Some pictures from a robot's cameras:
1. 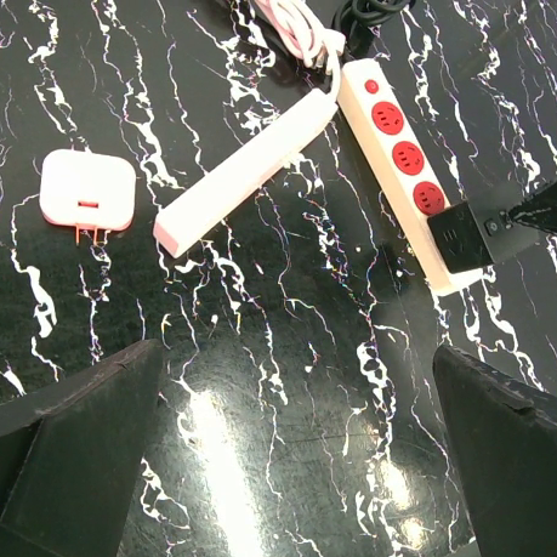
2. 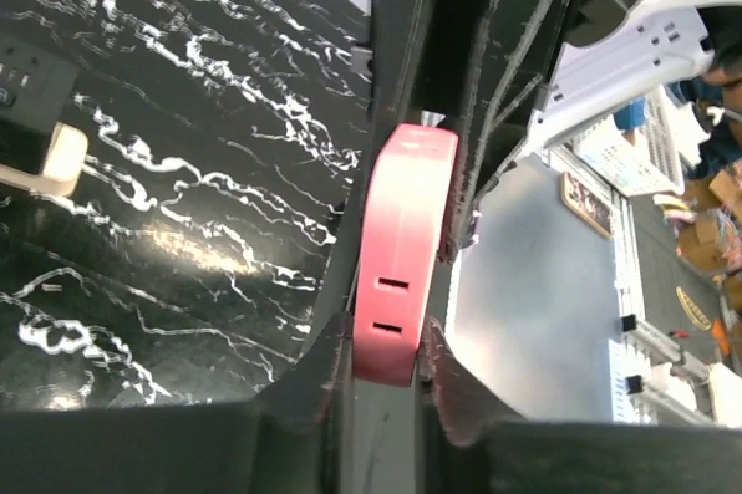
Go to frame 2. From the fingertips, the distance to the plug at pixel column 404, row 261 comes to 0.046m.
